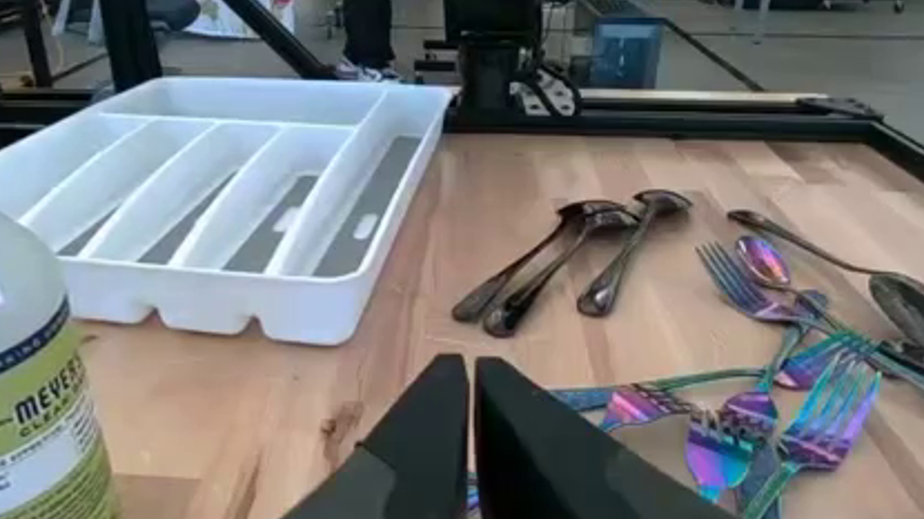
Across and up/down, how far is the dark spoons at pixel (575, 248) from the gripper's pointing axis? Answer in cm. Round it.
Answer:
10 cm to the right, then 10 cm down
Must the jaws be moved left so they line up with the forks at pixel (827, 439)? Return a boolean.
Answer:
False
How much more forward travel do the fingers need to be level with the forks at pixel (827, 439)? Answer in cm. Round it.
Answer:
About 17 cm
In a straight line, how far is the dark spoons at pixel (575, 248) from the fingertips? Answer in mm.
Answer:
About 384 mm
